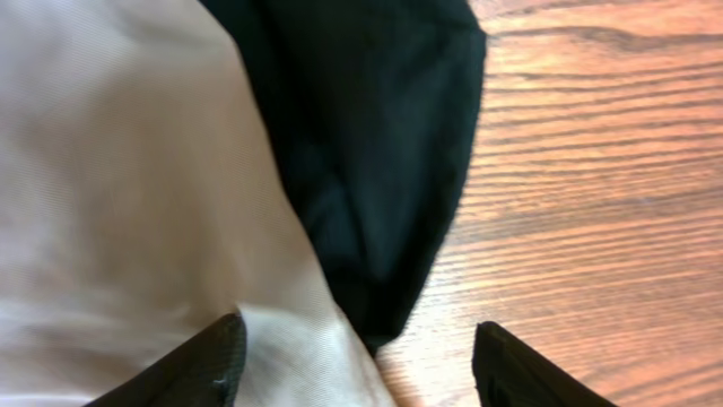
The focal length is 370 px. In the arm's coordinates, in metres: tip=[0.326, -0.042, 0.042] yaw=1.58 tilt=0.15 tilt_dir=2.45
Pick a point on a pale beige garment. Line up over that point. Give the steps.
Pale beige garment: at (154, 242)
Where the gripper would land: (348, 246)
Offset right in the picture ~ -0.070 m
Offset up in the picture ~ 0.006 m
Picture right, in the arm's axes = (cos(yaw), sin(yaw)) = (cos(1.58), sin(1.58)) = (-0.009, 1.000)
Picture up, in the arm's axes = (-sin(yaw), cos(yaw)) = (-1.000, -0.009)
Move = offset right * picture right + offset up * picture up = -0.070 * (-0.009, 1.000) + 0.006 * (-1.000, -0.009) = (-0.005, -0.070) m
Goal = tip + move = (0.326, -0.042) + (-0.005, -0.070) = (0.321, -0.112) m
Length of the move = sqrt((-0.005)**2 + (-0.070)**2) = 0.070 m
Lined up to begin with (within 0.02 m)? 0.070 >= 0.02, so no
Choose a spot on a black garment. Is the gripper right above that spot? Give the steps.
Black garment: at (365, 66)
Where the gripper would land: (348, 246)
Offset right in the picture ~ 0.006 m
Offset up in the picture ~ 0.066 m
Picture right, in the arm's axes = (cos(yaw), sin(yaw)) = (cos(1.58), sin(1.58)) = (-0.009, 1.000)
Picture up, in the arm's axes = (-sin(yaw), cos(yaw)) = (-1.000, -0.009)
Move = offset right * picture right + offset up * picture up = 0.006 * (-0.009, 1.000) + 0.066 * (-1.000, -0.009) = (-0.066, 0.005) m
Goal = tip + move = (0.326, -0.042) + (-0.066, 0.005) = (0.260, -0.037) m
Length of the move = sqrt((-0.066)**2 + 0.005**2) = 0.066 m
Lined up (within 0.02 m)? 0.066 >= 0.02, so no
